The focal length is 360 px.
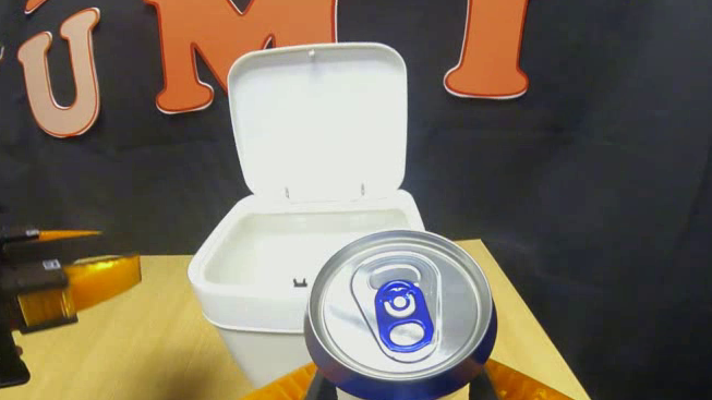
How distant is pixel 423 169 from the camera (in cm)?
62.6

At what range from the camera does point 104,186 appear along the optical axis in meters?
0.634

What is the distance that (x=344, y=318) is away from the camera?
9.6 centimetres

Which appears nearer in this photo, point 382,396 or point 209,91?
point 382,396

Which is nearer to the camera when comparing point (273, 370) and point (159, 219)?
point (273, 370)

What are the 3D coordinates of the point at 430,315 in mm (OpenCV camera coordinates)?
(21, 37, 93)

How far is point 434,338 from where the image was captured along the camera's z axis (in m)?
0.089

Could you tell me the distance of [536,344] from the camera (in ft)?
1.313

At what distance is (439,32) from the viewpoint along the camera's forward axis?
479 millimetres

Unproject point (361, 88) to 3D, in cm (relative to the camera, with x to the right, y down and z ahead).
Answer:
(0.3, -12.6, 33.6)

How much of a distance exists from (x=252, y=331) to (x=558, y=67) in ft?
2.065

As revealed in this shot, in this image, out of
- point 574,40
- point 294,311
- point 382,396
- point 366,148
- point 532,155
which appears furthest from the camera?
point 532,155

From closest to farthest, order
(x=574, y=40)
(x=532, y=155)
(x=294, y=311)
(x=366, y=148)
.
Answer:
(x=294, y=311) → (x=366, y=148) → (x=574, y=40) → (x=532, y=155)

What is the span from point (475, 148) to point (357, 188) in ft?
1.025

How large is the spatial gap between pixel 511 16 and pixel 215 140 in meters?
0.553

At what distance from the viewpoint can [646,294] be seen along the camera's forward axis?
0.519 metres

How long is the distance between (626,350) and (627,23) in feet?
2.602

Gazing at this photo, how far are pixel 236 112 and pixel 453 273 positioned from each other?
0.329 meters

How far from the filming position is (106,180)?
623mm

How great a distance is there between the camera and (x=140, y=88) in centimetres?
50.6

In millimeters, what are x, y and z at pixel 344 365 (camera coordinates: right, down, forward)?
(-4, 51, 87)

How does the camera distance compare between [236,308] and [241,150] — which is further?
[241,150]

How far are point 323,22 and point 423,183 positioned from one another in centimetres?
37.0
